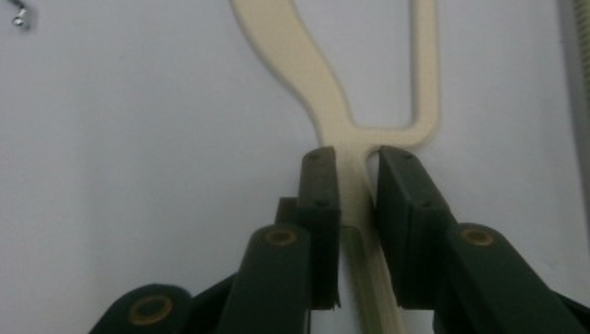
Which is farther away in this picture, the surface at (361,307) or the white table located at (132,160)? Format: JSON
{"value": "white table located at (132,160)"}

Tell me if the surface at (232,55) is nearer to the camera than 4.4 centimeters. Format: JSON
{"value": false}

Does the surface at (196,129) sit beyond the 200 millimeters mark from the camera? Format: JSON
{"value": false}

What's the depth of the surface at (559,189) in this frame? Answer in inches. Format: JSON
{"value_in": 3}

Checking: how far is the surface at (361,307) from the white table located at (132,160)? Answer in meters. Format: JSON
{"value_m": 0.08}

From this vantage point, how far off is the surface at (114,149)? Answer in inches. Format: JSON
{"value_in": 5}

